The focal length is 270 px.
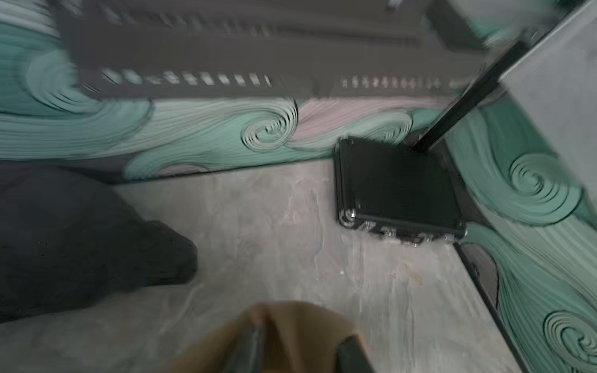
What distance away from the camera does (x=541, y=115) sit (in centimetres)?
45.8

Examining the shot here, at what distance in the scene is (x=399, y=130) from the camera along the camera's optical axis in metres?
0.682

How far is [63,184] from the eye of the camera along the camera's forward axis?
41.5 cm

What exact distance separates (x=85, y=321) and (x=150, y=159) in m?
0.252

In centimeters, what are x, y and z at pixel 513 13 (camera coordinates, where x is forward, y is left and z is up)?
(44.6, -36.3, 27.5)

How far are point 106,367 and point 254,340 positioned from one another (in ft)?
1.431

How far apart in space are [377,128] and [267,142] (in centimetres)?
26.9

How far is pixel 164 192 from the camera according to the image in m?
0.512

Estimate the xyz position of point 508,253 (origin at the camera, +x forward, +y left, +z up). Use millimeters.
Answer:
(636, -490, -144)

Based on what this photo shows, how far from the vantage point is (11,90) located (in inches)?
12.77

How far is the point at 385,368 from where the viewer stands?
491mm

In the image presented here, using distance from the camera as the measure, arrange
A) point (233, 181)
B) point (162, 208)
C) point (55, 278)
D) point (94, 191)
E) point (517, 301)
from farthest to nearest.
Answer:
point (517, 301), point (233, 181), point (162, 208), point (94, 191), point (55, 278)

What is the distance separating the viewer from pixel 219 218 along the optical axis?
0.522 metres

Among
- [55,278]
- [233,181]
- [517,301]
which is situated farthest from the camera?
[517,301]

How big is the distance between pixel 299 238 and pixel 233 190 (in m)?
0.164

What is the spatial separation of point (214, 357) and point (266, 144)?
0.477 metres

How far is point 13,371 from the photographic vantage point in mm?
351

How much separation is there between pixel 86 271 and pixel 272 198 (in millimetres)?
325

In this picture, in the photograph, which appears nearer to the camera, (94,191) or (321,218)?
(94,191)

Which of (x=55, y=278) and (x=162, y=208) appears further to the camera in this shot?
(x=162, y=208)

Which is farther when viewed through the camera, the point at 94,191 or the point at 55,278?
the point at 94,191

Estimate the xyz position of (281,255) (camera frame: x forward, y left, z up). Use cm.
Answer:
(52.6, 3.4, -12.3)

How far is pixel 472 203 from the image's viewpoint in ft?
2.280
